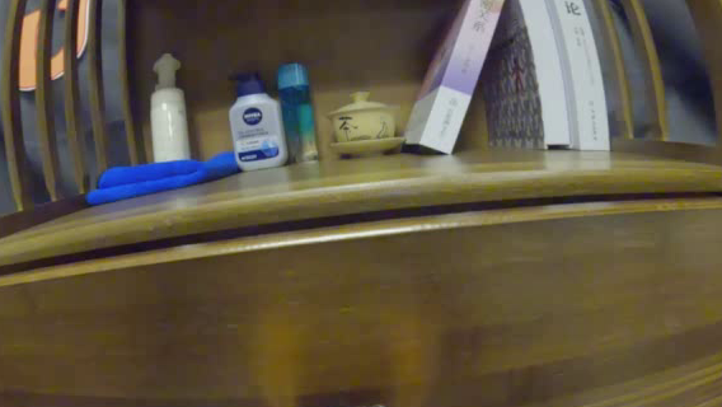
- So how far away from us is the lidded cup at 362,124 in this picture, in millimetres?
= 430
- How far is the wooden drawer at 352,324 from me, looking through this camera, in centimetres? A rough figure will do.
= 14
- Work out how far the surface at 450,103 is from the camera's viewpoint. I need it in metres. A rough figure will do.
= 0.34
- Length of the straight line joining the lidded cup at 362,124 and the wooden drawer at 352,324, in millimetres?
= 328
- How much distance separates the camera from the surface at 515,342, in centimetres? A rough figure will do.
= 14
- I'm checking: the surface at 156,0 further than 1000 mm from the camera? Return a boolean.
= false
